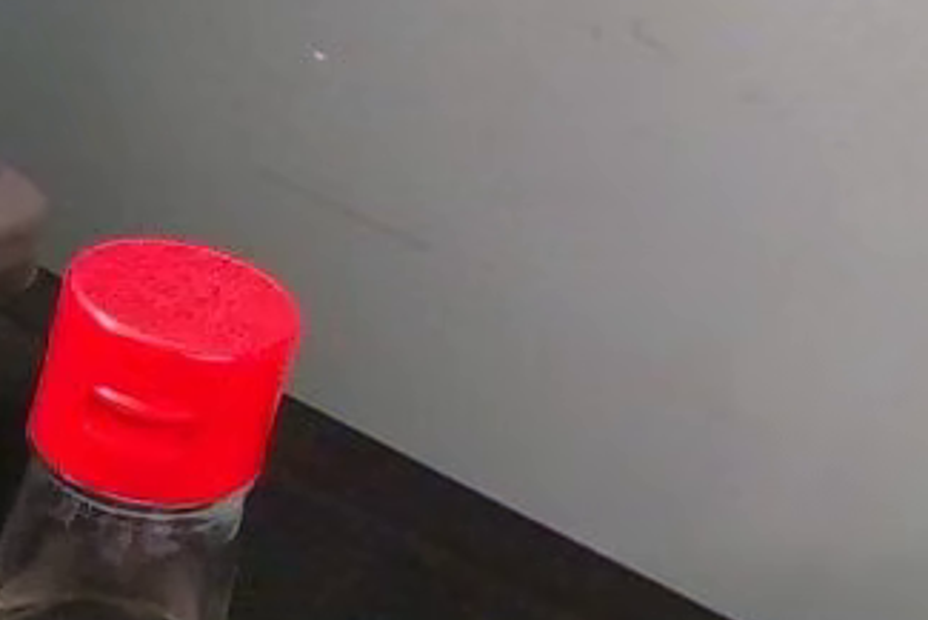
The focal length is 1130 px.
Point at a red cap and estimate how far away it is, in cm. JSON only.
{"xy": [169, 347], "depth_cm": 12.7}
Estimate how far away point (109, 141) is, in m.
0.774
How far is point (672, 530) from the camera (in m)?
0.758
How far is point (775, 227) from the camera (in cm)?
67.4
